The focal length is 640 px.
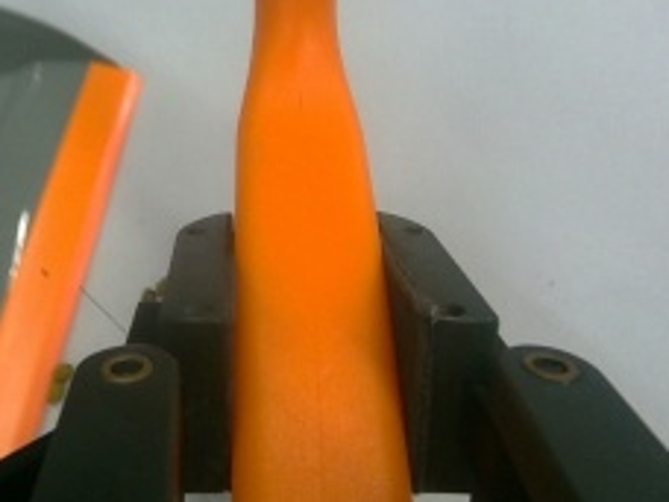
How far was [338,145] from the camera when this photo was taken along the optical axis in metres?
0.107

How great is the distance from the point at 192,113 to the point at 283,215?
0.113 meters

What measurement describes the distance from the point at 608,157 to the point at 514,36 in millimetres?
54

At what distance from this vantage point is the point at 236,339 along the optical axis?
0.085 m

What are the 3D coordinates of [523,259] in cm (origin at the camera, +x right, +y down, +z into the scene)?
(5.0, 0.2, 18.2)

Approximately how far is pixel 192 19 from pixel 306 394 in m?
0.173

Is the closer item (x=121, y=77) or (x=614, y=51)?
(x=121, y=77)

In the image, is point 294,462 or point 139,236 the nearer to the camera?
point 294,462

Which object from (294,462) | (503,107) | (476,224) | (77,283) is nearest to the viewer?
(294,462)

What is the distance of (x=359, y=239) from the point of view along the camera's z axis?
95mm

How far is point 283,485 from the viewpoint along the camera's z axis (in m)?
0.074

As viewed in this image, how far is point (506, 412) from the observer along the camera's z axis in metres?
0.072

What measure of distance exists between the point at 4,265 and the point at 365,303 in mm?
120

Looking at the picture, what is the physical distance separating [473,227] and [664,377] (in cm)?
5.8

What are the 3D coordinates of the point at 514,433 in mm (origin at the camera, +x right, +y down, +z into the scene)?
(18, 19, 70)

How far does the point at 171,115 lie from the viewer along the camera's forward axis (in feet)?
0.637

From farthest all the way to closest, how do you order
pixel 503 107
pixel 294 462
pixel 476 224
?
pixel 503 107
pixel 476 224
pixel 294 462

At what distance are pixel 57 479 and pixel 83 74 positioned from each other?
176mm

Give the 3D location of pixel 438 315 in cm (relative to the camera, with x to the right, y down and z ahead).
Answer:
(1.2, 0.8, 7.8)

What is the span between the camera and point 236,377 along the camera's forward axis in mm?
82

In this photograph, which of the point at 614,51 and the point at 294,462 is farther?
the point at 614,51

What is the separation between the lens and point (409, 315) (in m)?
0.083

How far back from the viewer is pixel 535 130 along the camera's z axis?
0.672ft
